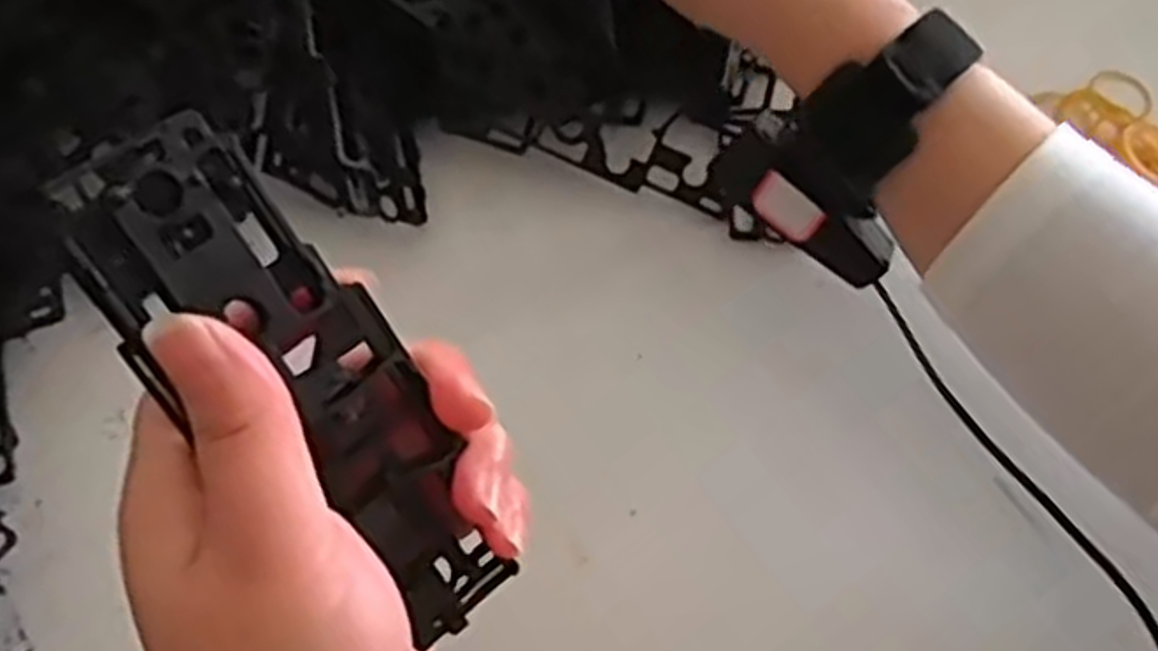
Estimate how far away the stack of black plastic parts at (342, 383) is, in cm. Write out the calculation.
Endpoints: (88, 155), (482, 604)
Physical span ≈ 13.1 cm
Span in pixels = √((482 - 88)² + (604 - 155)²) = 597 px
Focal length ≈ 1160 px
Distance from the camera = focal length · physical span / span in pixels = 1160 · 13.1 / 597 = 25.5 cm
